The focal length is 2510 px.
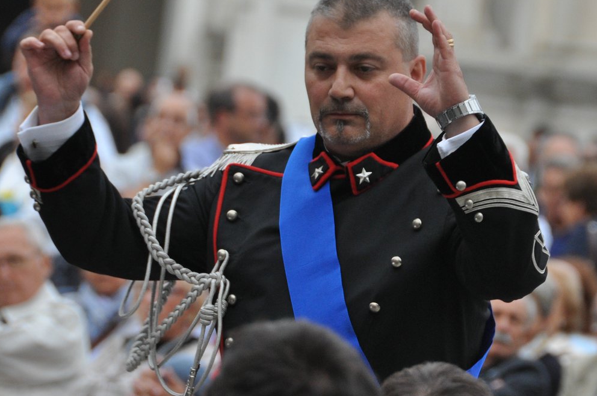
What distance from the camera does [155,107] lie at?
54.5 ft

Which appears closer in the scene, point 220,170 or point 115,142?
point 220,170

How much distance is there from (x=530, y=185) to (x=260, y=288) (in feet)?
2.24

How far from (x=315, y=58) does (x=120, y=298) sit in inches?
234

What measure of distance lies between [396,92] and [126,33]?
96.4 ft

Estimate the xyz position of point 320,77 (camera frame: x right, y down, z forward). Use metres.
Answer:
(0.05, -0.27, 5.53)

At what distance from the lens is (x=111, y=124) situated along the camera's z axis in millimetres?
17223

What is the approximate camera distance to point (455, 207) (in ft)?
16.4

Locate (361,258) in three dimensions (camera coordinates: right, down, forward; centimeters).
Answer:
(14, 13, 549)

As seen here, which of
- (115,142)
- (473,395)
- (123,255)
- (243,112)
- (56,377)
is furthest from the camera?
(115,142)

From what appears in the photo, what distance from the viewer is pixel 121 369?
958cm

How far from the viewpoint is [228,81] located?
1928 centimetres

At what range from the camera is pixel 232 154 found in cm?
613

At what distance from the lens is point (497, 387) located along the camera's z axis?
10111 mm

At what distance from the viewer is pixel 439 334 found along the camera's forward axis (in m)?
5.42

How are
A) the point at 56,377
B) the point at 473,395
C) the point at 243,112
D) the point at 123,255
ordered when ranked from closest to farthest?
the point at 473,395 < the point at 123,255 < the point at 56,377 < the point at 243,112

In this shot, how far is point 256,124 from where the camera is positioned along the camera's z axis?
551 inches

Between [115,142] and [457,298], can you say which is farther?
[115,142]

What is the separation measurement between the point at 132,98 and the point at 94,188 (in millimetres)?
18275

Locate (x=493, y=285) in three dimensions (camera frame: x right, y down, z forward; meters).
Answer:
(0.39, 0.17, 5.00)

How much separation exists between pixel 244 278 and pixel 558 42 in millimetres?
23012

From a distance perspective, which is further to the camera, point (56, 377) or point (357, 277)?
point (56, 377)

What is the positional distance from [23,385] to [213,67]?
698 inches
